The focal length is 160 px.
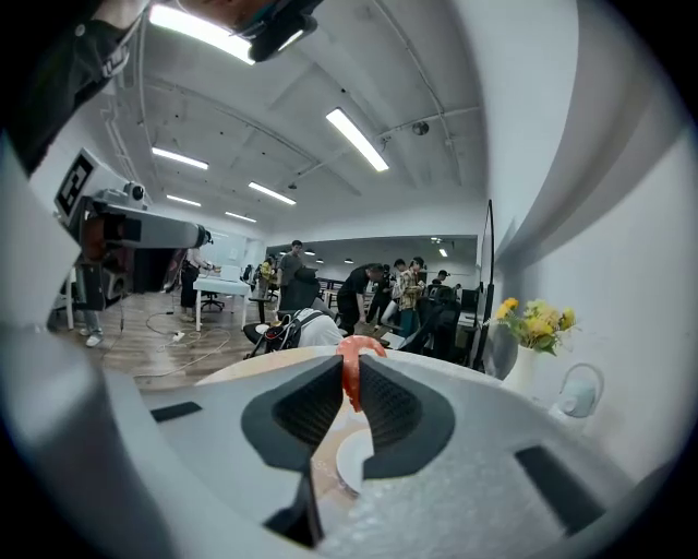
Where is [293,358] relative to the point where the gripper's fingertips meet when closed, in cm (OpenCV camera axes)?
(-20.1, 25.1, 45.4)

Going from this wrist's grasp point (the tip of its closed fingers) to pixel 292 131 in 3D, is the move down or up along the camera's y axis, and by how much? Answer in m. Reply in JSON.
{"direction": "up", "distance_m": 2.513}

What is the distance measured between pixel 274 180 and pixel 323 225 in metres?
1.964

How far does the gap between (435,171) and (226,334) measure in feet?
14.304

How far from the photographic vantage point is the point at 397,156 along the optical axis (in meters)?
2.384

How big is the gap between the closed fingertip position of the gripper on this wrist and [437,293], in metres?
1.298

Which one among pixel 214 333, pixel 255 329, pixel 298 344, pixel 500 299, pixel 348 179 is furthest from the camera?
pixel 348 179

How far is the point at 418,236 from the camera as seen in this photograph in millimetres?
3010

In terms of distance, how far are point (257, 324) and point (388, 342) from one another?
1315 mm

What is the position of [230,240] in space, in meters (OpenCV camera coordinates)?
(-4.695, -1.428, 5.606)

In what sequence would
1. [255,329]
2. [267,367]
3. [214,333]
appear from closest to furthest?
[267,367], [255,329], [214,333]

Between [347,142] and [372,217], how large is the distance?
172.1cm

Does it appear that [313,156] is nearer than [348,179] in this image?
Yes

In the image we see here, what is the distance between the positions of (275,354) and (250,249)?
674.1cm

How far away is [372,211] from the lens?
372.0 cm

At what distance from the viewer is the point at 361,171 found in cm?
308.5

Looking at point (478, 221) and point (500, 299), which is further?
point (478, 221)

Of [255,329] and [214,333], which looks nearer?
[255,329]

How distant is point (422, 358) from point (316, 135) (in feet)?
10.882

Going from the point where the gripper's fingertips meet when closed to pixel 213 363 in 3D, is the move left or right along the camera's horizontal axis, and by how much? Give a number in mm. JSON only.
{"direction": "left", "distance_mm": 1418}

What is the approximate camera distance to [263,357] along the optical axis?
1.695 feet

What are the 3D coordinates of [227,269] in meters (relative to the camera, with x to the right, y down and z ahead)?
(-2.127, -0.136, 2.484)

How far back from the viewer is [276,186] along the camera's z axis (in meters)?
4.415

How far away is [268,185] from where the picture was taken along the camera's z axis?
14.362 feet

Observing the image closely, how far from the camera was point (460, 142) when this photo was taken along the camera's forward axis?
1.550 m

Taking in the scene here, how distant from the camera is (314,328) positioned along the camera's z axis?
1.065 metres

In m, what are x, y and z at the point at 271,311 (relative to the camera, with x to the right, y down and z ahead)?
(-1.979, 0.874, 3.870)
